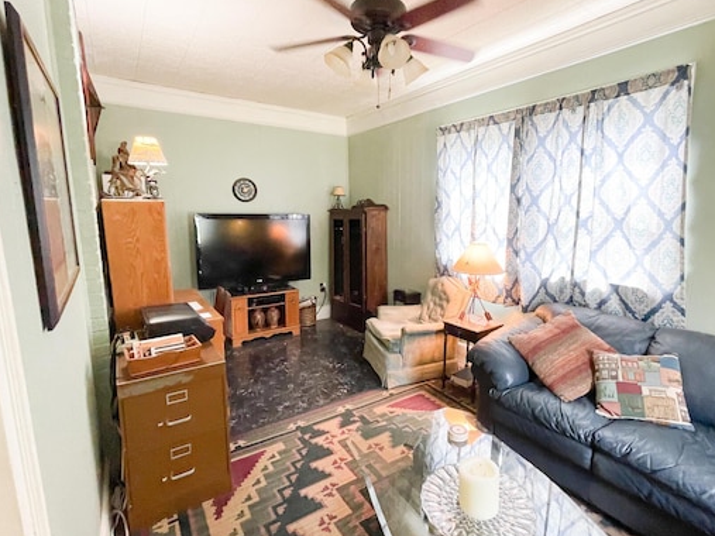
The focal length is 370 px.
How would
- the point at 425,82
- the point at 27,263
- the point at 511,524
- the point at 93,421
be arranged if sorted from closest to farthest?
1. the point at 27,263
2. the point at 511,524
3. the point at 93,421
4. the point at 425,82

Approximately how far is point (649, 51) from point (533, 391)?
2135 mm

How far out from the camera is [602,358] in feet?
6.34

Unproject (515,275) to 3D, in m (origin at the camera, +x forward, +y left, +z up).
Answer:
(2.84, -1.28, -0.06)

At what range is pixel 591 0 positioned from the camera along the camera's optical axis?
6.69 ft

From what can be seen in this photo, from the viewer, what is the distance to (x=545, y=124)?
2555 millimetres

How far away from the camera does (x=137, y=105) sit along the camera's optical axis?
389 centimetres

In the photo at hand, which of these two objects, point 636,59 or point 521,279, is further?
point 521,279

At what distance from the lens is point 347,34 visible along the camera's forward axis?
102 inches

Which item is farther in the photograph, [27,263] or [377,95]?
[377,95]

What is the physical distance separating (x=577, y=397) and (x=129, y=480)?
2226 mm

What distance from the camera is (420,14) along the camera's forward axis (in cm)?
179

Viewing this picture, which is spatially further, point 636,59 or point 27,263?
point 636,59

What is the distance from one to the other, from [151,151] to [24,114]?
7.31 feet

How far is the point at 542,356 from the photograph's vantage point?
210 centimetres

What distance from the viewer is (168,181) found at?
4.12 metres

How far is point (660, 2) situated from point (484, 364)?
7.65 feet

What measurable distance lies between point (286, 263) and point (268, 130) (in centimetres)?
163

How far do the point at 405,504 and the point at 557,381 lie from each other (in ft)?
3.70

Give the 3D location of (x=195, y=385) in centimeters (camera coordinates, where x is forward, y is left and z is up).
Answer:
(185, 76, -56)

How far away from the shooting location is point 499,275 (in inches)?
117

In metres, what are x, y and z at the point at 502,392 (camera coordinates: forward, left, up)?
(2.11, -0.87, -0.74)

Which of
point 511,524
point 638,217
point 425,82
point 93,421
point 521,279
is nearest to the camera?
point 511,524
